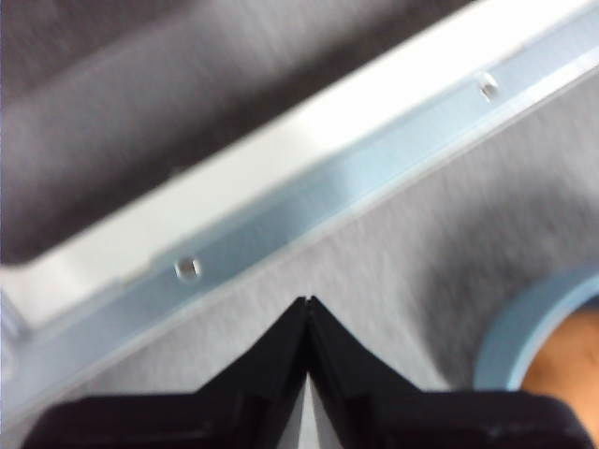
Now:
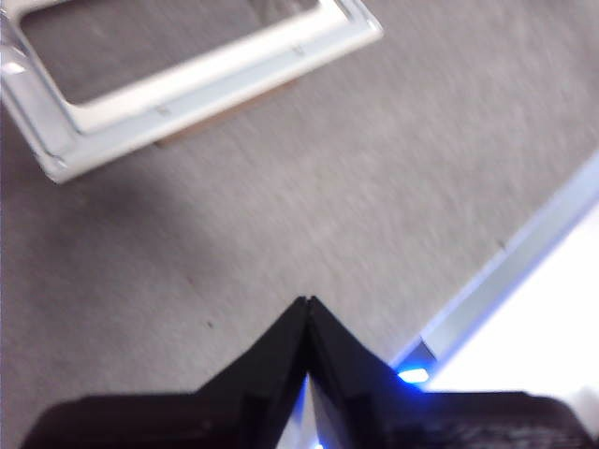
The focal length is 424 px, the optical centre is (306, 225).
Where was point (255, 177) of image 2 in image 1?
[351, 296]
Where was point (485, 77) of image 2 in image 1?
out of view
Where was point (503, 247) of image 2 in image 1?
out of view
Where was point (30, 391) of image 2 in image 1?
out of view
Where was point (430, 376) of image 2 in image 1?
out of view
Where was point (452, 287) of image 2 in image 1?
out of view
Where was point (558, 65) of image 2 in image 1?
out of view
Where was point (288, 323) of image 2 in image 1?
on the gripper
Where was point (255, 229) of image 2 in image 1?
hidden
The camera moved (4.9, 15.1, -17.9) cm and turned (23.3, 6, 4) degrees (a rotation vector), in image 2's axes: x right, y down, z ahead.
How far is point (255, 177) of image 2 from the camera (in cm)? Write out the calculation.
In image 1: (351, 296)
Lens distortion: small
Corrected for the turn = (351, 296) rotated by (-23.3, -6, -4) degrees = (322, 494)
Disparity in y = 494 - 177 = 317 px
Pixels from centre = 494 - 225 = 269 px
Depth = (focal length * move down - pixels from centre * move ahead) / disparity = (424 * 15.1 - 269 * (-17.9)) / 317 = (6402.4 - (-4815.1)) / 317 = 11217.5 / 317 = 35.4 cm
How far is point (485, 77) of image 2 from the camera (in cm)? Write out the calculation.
In image 1: out of view, so can't triangulate
Depth ~ 45.3 cm
